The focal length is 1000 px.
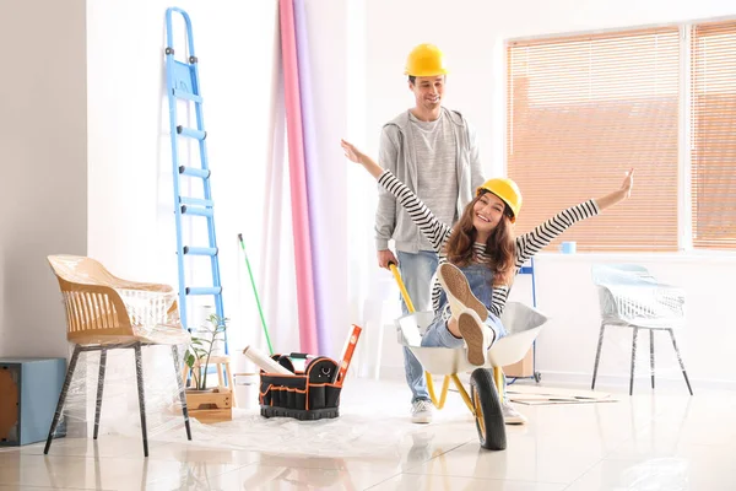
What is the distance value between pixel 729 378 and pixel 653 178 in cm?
134

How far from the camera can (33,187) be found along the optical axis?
429 cm

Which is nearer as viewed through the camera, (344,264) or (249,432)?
(249,432)

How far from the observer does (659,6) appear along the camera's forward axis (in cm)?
634

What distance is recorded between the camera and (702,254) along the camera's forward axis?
632 cm

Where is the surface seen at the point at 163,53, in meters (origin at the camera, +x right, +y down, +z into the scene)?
(-1.02, -0.96, 5.03)

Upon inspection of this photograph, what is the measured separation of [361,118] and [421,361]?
3.34m

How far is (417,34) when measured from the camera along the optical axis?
22.6 feet

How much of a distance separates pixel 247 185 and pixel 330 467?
2.92m

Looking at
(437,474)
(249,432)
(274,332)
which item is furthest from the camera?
(274,332)

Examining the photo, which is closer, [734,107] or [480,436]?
[480,436]

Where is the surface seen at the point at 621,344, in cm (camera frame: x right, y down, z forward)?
(157, 61, 622)

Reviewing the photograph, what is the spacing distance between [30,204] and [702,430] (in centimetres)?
300

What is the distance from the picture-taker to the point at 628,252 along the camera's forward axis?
653 centimetres

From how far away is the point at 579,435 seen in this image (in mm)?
4070

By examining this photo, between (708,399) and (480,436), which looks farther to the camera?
(708,399)

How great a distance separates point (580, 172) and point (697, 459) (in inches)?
134

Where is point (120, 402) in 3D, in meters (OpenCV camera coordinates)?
(-1.05, 0.66, 4.25)

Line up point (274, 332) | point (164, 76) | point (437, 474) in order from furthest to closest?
point (274, 332), point (164, 76), point (437, 474)

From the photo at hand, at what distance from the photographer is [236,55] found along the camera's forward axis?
5.89 metres

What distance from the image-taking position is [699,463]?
135 inches

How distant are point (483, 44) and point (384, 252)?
8.65 ft

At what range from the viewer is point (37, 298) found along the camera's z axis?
4.27 meters
